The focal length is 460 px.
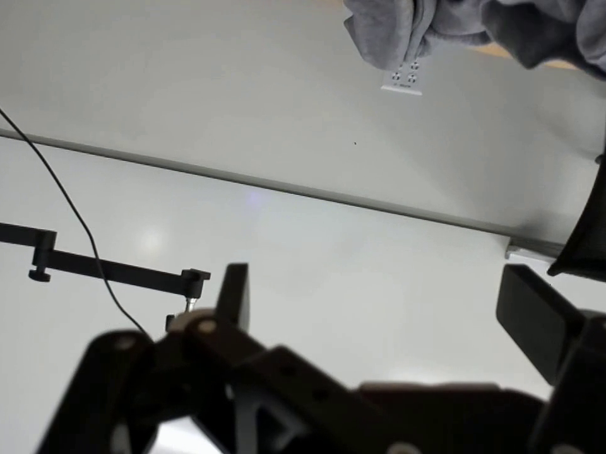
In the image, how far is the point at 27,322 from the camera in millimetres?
1487

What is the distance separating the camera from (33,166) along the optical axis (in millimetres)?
1457

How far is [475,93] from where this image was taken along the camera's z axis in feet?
4.447

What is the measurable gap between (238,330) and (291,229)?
130.7 centimetres

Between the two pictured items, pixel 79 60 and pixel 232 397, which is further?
pixel 79 60

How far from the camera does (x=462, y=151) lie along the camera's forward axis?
1.369 m

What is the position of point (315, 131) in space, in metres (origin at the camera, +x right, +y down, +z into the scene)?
(0.036, -0.287, 1.395)

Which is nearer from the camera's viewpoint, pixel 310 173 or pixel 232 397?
pixel 232 397

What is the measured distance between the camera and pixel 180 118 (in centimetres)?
141.8

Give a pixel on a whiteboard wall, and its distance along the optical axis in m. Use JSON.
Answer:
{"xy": [320, 252], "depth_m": 1.418}

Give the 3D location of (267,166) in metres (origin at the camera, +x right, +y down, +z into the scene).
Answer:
(-0.108, -0.184, 1.414)

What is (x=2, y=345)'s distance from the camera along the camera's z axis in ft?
4.908

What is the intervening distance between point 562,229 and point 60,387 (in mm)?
1633

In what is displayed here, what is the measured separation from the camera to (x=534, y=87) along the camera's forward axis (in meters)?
1.344

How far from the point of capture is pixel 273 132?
4.602 ft

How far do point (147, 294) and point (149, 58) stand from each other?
28.79 inches

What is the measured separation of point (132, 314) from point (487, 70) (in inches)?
50.91
